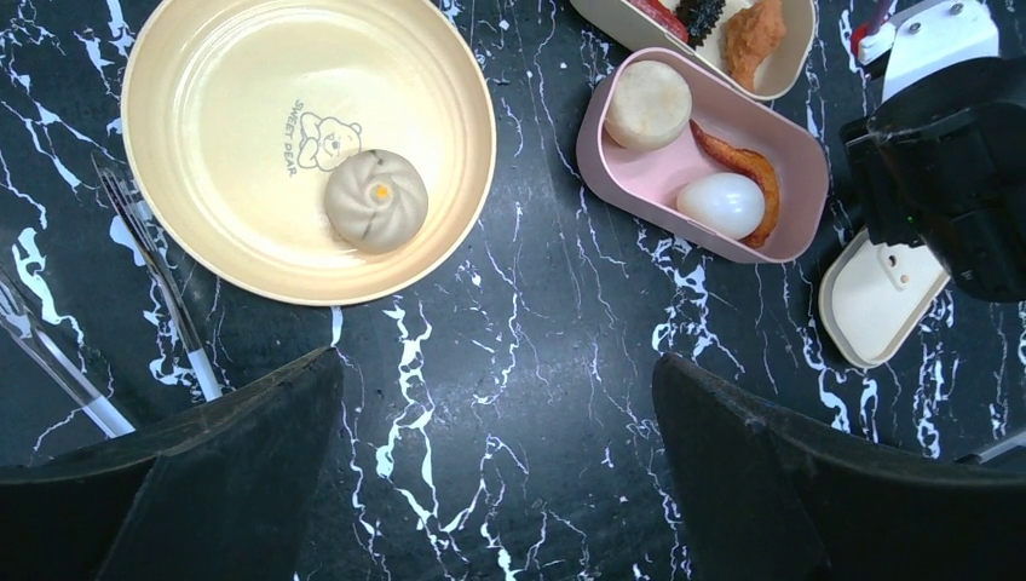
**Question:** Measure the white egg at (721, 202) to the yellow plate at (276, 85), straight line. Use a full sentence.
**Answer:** Measured in 3D, the distance from the white egg at (721, 202) to the yellow plate at (276, 85) is 0.290 m.

